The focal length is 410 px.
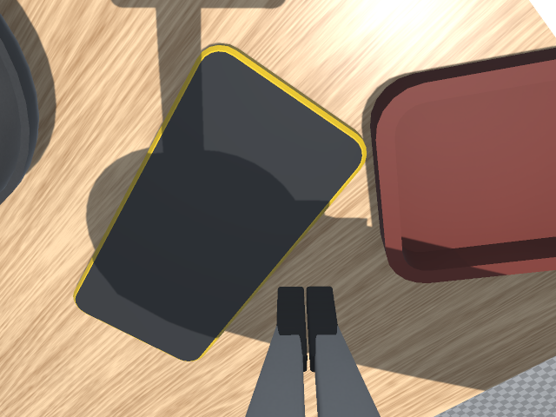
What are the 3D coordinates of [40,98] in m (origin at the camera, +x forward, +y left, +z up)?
(0.171, 0.099, 0.046)

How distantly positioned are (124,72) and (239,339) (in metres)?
0.15

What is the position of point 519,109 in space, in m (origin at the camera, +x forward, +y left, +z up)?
(0.156, -0.092, 0.038)

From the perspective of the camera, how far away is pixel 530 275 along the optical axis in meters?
0.20

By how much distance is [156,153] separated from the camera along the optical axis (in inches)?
6.69

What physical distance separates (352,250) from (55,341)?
18.3 centimetres

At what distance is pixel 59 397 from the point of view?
26.6 cm

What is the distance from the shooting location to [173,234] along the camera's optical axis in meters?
0.19

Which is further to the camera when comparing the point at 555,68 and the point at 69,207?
the point at 69,207

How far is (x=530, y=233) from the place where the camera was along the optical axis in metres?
0.18

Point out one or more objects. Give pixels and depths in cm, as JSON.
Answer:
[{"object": "phone", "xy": [216, 204], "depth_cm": 17.9}, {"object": "tray", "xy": [468, 169], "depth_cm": 16.9}]

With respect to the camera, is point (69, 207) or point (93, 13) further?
point (69, 207)

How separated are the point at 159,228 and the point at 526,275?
0.17 meters

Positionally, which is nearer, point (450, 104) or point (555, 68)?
point (555, 68)

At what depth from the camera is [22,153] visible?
5.81 inches

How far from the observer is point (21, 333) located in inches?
9.45

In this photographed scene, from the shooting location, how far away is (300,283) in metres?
0.21

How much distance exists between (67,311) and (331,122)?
18.0 centimetres
